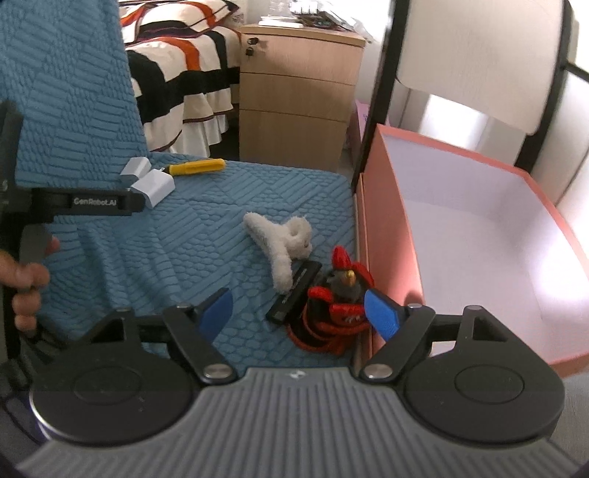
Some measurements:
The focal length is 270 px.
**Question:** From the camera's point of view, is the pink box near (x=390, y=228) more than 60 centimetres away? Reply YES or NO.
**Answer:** NO

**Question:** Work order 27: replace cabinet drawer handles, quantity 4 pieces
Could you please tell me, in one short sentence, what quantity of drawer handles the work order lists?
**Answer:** The work order lists 4 pieces.

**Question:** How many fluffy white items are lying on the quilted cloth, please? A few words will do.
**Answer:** Just one.

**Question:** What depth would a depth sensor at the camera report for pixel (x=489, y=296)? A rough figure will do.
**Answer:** 30 centimetres

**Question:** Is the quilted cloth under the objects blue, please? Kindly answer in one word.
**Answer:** Yes

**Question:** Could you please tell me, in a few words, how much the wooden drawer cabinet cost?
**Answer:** Can't tell from the photo.

